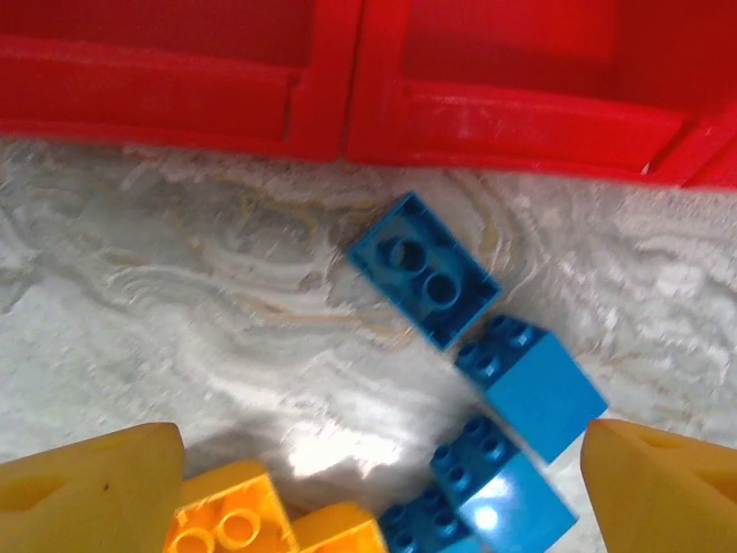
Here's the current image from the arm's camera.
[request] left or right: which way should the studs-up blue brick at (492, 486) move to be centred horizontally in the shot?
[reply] left
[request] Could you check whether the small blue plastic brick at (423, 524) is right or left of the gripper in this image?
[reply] right
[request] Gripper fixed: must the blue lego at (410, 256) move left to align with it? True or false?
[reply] true
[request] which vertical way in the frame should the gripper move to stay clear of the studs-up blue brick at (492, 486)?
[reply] up
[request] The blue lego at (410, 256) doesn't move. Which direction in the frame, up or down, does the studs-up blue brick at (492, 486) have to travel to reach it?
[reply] up
